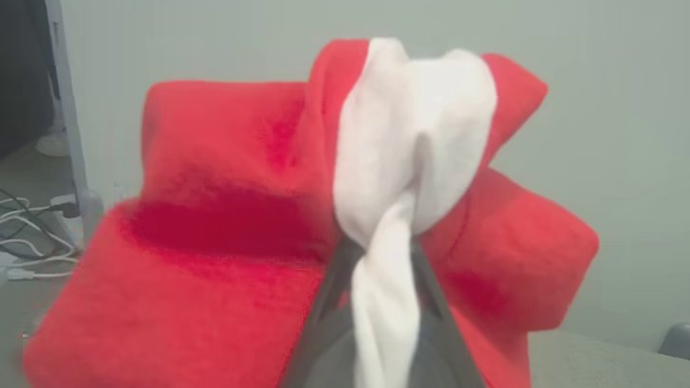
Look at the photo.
farther object (the surface at 689,172 | the surface at 393,174) ... the surface at 689,172
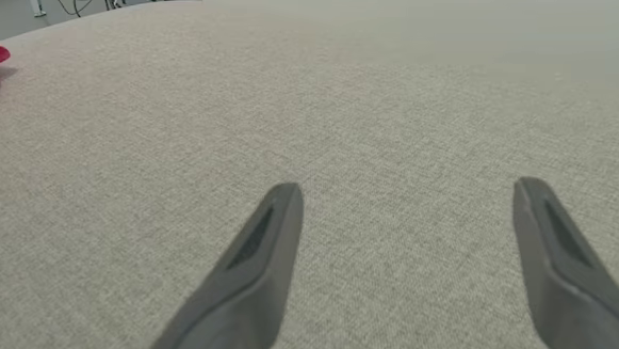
farther object (the surface at 144,31 | the surface at 568,317) ... the surface at 144,31
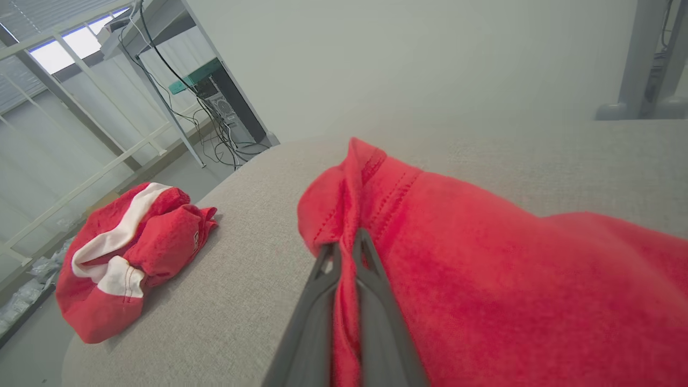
farther object (the surface at 626,34 | the surface at 167,51) ... the surface at 167,51
